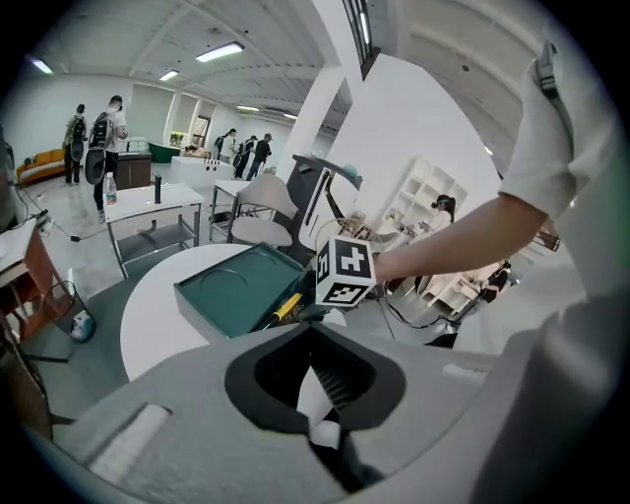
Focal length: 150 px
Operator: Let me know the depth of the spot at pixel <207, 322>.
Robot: 173 millimeters
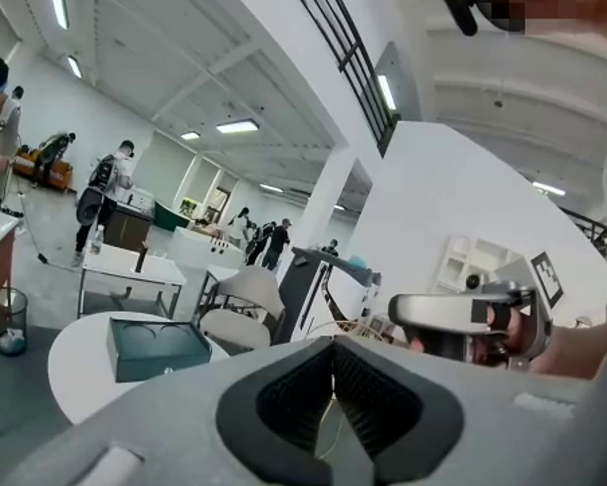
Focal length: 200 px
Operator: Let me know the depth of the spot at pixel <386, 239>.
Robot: 2715 millimeters
